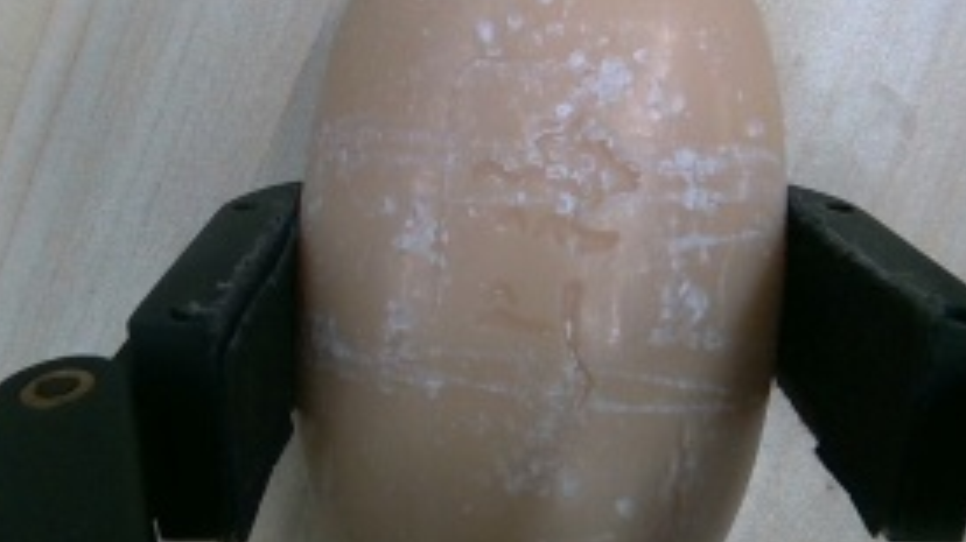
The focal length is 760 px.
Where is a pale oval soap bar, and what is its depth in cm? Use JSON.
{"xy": [544, 204], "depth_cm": 7.2}
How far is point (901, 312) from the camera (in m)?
0.069
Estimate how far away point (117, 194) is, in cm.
11.1
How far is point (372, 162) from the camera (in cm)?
7.6
